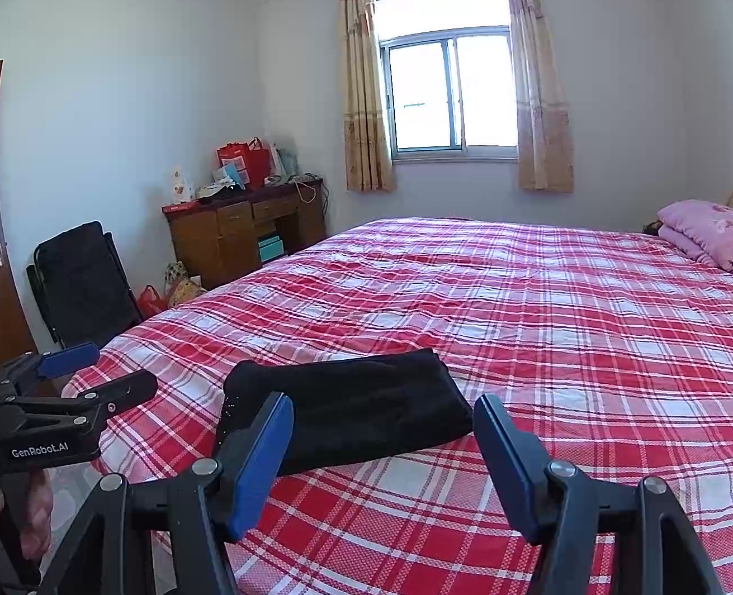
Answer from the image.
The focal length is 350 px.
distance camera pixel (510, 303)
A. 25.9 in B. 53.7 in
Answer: A
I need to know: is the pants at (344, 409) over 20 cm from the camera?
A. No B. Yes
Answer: B
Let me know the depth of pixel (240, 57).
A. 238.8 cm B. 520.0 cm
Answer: A
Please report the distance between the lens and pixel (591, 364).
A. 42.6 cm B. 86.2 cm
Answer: A
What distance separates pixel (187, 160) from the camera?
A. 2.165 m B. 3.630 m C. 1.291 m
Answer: A
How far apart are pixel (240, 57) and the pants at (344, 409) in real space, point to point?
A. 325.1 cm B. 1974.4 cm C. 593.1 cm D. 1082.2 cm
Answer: A
